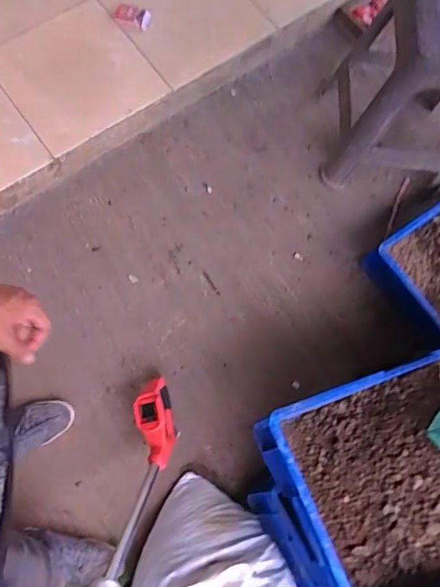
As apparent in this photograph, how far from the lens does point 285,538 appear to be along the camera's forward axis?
1093 millimetres

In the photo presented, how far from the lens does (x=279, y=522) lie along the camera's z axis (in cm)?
108.7

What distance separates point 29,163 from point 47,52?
13.78 inches

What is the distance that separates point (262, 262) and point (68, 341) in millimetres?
614

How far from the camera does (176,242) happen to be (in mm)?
1488

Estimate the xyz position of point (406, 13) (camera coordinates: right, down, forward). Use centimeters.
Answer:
(45.1, -68.1, 132.6)

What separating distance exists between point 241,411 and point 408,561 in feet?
1.666

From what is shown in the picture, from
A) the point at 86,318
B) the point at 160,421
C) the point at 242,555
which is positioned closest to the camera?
the point at 242,555

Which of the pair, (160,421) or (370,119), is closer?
(160,421)

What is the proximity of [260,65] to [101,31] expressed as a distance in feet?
1.727

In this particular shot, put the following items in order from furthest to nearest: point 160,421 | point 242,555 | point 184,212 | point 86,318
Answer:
point 184,212, point 86,318, point 160,421, point 242,555

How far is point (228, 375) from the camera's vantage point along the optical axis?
137.4 centimetres

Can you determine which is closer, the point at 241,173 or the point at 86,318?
the point at 86,318

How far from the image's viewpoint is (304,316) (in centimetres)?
149.5

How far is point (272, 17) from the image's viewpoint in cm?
168.1

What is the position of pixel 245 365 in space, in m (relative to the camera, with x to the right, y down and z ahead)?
(0.066, 0.204, 1.403)

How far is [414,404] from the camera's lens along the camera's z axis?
111.3cm

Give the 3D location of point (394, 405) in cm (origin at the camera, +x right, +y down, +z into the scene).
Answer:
(37.4, 24.7, 112.2)

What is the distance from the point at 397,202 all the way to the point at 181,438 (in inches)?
39.35

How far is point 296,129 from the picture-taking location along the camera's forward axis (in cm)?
169.8

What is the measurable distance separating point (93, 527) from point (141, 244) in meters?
0.768

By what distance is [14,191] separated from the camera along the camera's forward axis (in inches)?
54.55
